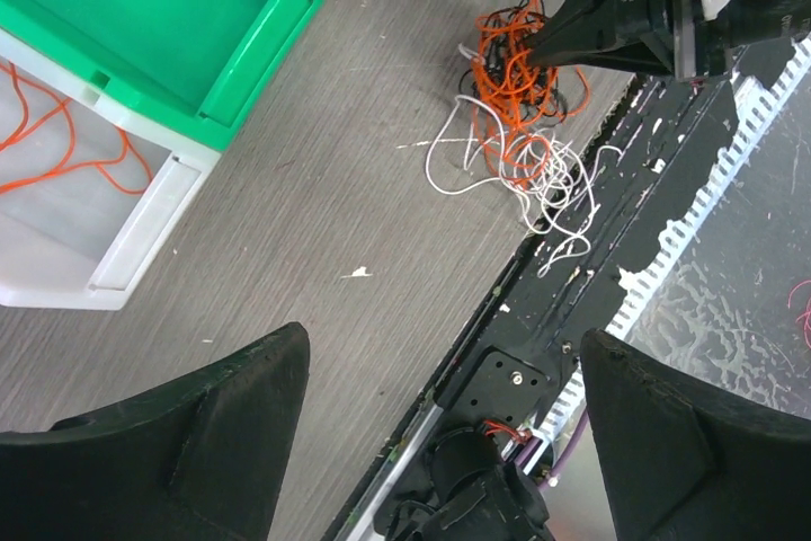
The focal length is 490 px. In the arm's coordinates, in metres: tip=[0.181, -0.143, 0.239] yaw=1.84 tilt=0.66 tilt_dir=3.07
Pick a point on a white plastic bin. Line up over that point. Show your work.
White plastic bin: at (70, 236)
Spot straight below the gripper: (370, 221)
Error right in the image ≈ -0.194 m
Error up in the image ≈ 0.000 m
Image right, in the arm's axes = (cos(yaw), sin(yaw)) = (cos(1.84), sin(1.84)) = (-0.266, 0.964)
Image up, in the arm's axes = (-sin(yaw), cos(yaw)) = (-0.964, -0.266)
Move = error right * image right + error up * image up = -0.194 * (-0.266, 0.964) + 0.000 * (-0.964, -0.266) = (0.052, -0.187) m
Target = tip + move = (0.181, -0.143) + (0.052, -0.187) = (0.233, -0.330) m
Distance to move = sqrt(0.052^2 + (-0.187)^2) = 0.194 m
Already lined up (within 0.02 m)? 0.194 >= 0.02, so no
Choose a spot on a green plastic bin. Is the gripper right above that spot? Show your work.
Green plastic bin: at (180, 56)
Spot straight below the gripper: (370, 221)
Error right in the image ≈ -0.113 m
Error up in the image ≈ 0.109 m
Image right, in the arm's axes = (cos(yaw), sin(yaw)) = (cos(1.84), sin(1.84)) = (-0.266, 0.964)
Image up, in the arm's axes = (-sin(yaw), cos(yaw)) = (-0.964, -0.266)
Move = error right * image right + error up * image up = -0.113 * (-0.266, 0.964) + 0.109 * (-0.964, -0.266) = (-0.075, -0.138) m
Target = tip + move = (0.181, -0.143) + (-0.075, -0.138) = (0.106, -0.281) m
Distance to move = sqrt((-0.075)^2 + (-0.138)^2) = 0.157 m
Lined up (within 0.02 m)? 0.157 >= 0.02, so no
